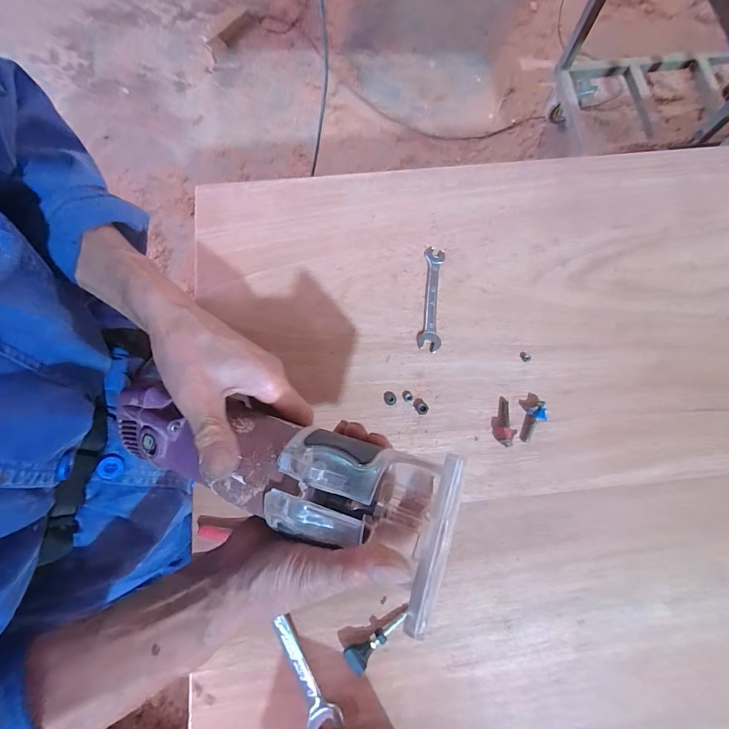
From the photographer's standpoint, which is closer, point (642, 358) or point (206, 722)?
point (206, 722)

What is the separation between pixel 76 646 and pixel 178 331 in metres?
0.204

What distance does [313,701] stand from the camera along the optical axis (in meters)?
0.336

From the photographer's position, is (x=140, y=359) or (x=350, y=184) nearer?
(x=140, y=359)

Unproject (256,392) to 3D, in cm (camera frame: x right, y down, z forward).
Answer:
(-7.6, 2.0, 25.2)

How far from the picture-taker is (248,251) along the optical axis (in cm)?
45.0

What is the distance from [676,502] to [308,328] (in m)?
0.445

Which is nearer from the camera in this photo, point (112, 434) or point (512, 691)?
point (112, 434)

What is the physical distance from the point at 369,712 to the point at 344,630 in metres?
0.072

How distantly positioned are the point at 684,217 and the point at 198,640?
26.74 inches

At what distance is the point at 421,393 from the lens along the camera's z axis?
0.410 m

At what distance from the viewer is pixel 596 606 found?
0.357 metres

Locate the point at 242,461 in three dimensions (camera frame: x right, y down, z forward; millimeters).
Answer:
(-77, 61, 226)

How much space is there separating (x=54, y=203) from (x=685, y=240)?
26.20 inches

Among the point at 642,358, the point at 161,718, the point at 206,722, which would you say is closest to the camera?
the point at 206,722

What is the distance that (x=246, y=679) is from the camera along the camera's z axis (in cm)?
34.4

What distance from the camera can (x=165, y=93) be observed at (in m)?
1.531

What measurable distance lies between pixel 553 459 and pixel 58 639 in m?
0.438

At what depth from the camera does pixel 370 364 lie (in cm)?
41.7

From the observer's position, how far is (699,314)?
0.438 m

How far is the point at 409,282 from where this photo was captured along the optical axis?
44.3 cm

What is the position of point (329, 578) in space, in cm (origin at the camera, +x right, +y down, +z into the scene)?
(-1.8, 11.4, 19.0)

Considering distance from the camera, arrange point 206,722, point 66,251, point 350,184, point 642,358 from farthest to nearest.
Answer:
point 350,184, point 642,358, point 206,722, point 66,251
